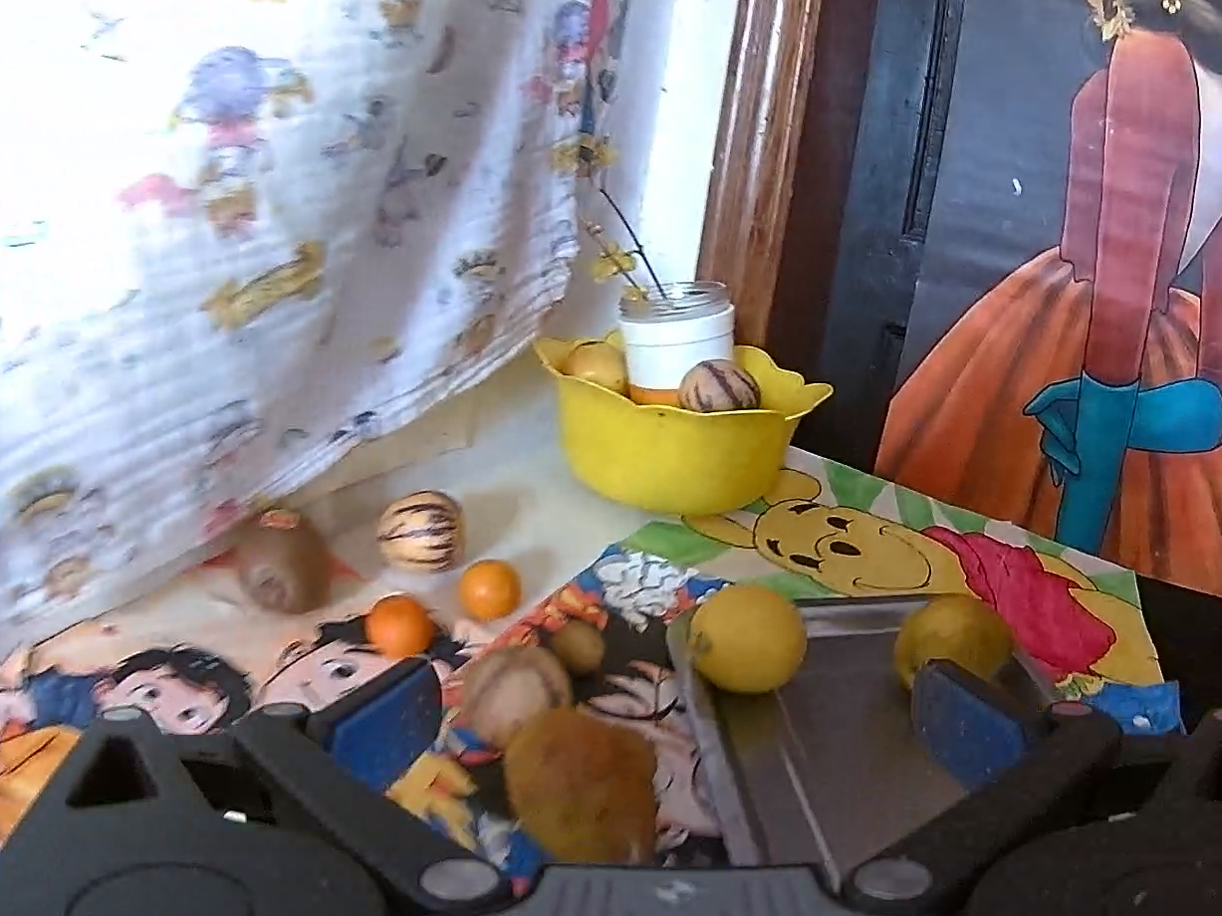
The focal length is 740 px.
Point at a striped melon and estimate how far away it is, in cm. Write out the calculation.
Pixel: (418, 530)
Edges: (419, 492), (419, 570)
Span in pixels = 570 - 492 = 78 px
Actual span: about 4.4 cm
Depth = focal length * actual span / span in pixels = 740 * 4.4 / 78 = 41.7 cm
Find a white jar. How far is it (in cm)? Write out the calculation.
Pixel: (678, 327)
Edges: (624, 350), (733, 334)
Span in pixels = sqrt((733 - 624)^2 + (350 - 334)^2) = 110 px
Actual span: about 7.5 cm
Depth = focal length * actual span / span in pixels = 740 * 7.5 / 110 = 50.5 cm
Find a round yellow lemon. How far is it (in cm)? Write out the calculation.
Pixel: (745, 637)
Edges: (689, 638), (807, 638)
Span in pixels = 807 - 689 = 118 px
Actual span: about 5.7 cm
Depth = focal length * actual span / span in pixels = 740 * 5.7 / 118 = 35.7 cm
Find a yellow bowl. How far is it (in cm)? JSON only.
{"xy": [650, 457], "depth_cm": 49.2}
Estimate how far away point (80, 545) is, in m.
0.238
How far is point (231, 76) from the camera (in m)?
0.231
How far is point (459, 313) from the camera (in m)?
0.441
